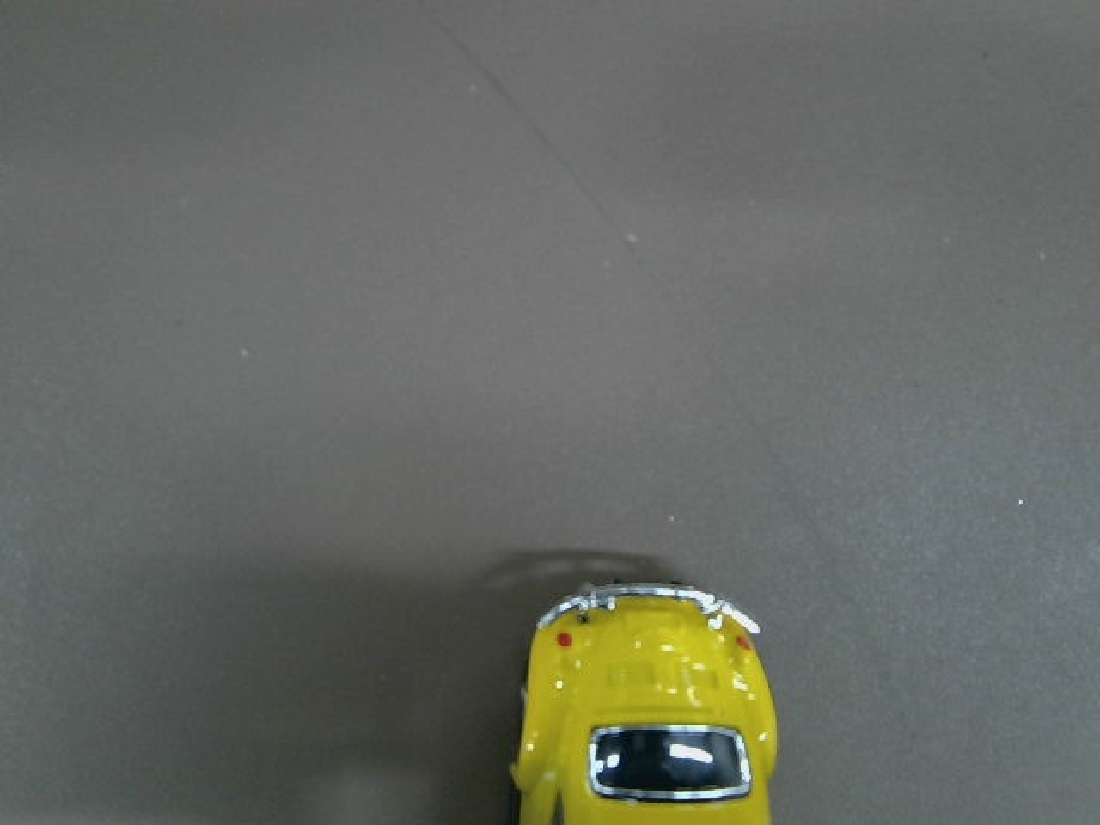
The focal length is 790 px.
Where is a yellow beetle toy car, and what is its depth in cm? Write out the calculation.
Position in the image: (647, 695)
Endpoints: (525, 703), (772, 703)
Size in pixels = 772 - 525 = 247 px
Actual size ≈ 4.5 cm
Depth = focal length * actual size / size in pixels = 790 * 4.5 / 247 = 14.4 cm
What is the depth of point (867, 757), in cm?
16.7
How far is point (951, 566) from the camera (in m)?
0.167
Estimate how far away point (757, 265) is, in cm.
16.1
